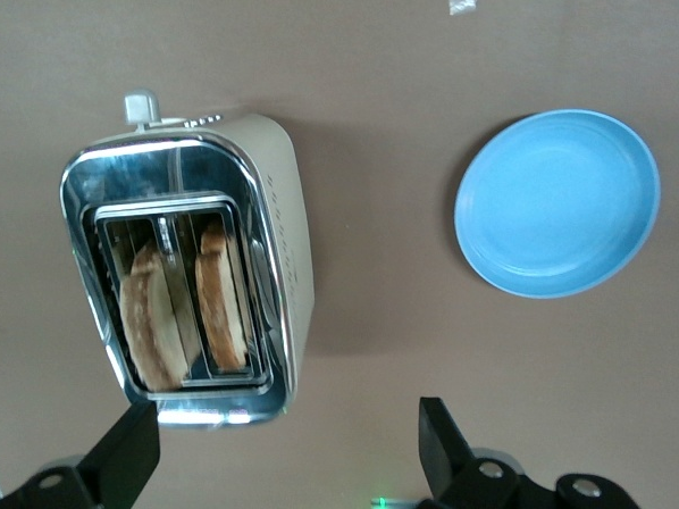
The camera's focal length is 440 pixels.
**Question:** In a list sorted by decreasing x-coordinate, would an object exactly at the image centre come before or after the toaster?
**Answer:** before

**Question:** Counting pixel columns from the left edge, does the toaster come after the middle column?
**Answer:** no

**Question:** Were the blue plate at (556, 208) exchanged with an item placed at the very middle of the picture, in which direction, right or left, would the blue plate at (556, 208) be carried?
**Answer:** left

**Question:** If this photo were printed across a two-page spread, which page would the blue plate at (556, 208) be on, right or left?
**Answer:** right

